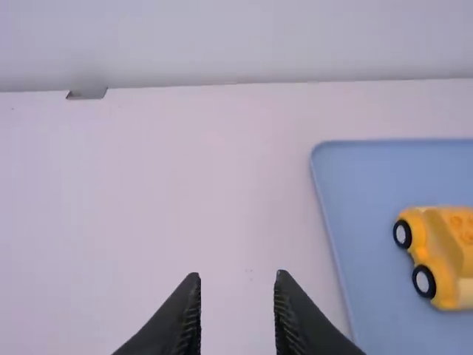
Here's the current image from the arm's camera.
- Does the yellow car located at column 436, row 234 appear on the left or right relative to the tool tip?
- With the gripper as reference, the yellow car sits to the right.
- how much do we shift the wrist sideways to center the fingers on the blue tray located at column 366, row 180
- Measured sideways from the fingers, the position of the blue tray is 15.9 cm to the right.
- remaining fingertip advance to the blue tray?
- Measured along the approach axis, the fingertips are short of the blue tray by 25.3 cm.
- Is the gripper going to be short of the yellow car even after moving 30 cm in the direction it points?
- No.
